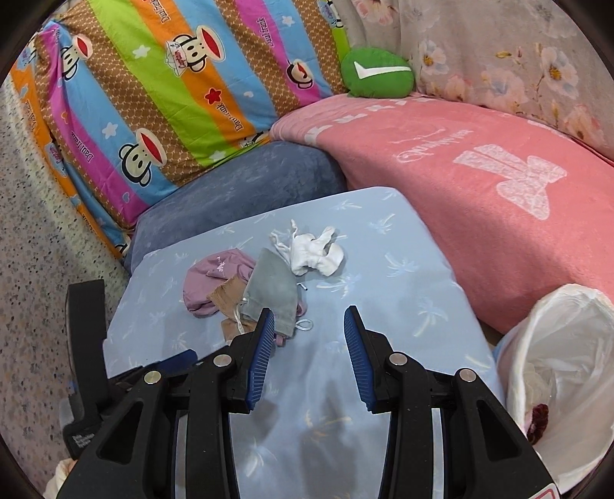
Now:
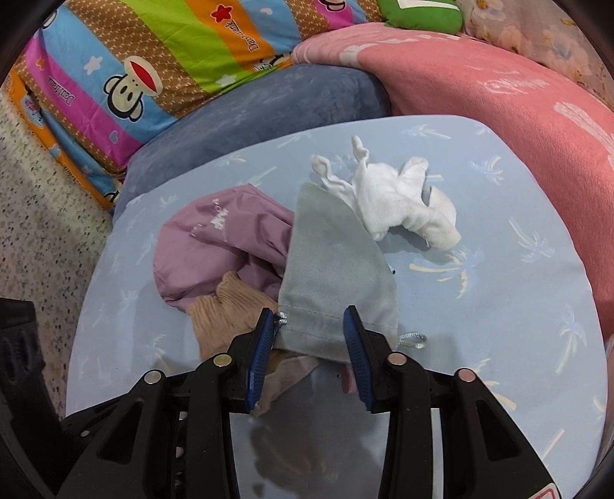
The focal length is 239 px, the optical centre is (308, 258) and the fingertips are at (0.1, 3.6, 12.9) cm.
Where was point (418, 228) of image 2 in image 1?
[314, 266]
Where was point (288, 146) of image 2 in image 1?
[261, 222]
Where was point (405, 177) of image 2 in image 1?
[318, 240]
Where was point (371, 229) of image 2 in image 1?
[292, 269]
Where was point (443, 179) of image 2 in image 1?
[347, 237]
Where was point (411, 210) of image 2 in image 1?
[308, 258]
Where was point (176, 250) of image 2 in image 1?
[198, 283]
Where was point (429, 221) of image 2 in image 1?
[317, 262]
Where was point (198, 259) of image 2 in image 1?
[210, 286]
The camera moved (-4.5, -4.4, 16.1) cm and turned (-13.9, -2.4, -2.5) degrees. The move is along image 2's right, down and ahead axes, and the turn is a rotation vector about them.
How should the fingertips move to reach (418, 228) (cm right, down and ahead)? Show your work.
Same point in image 1: (314, 266)
Lens distortion: too large to triangulate
Depth by eye ≈ 13.2 cm
Right of the camera ≈ 6.6 cm
Down from the camera ≈ -1.8 cm
From the fingertips = (right, down, depth) - fingertips = (6.6, -1.8, 13.2) - (0.1, 3.6, 12.9) = (6.5, -5.4, 0.3) cm
If I closed now, would that point be between the fingertips? no
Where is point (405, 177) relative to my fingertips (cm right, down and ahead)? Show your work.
Same point in image 1: (318, 240)
Lens distortion: too large to triangulate
Depth by eye ≈ 16.8 cm
Right of the camera ≈ 7.6 cm
Down from the camera ≈ -6.3 cm
From the fingertips = (right, down, depth) - fingertips = (7.6, -6.3, 16.8) - (0.1, 3.6, 12.9) = (7.5, -9.9, 3.9) cm
If I closed now, would that point be between the fingertips? no
